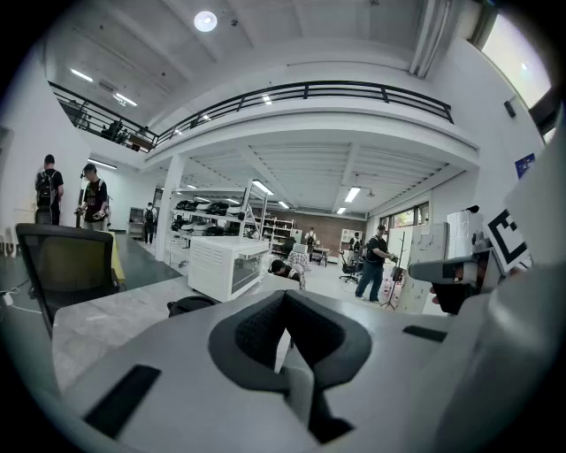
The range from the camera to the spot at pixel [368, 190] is 3.32 m.
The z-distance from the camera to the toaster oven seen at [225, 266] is 0.50 m.
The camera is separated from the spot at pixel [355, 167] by 2.43 m.
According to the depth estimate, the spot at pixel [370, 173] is 2.48 m from the camera.
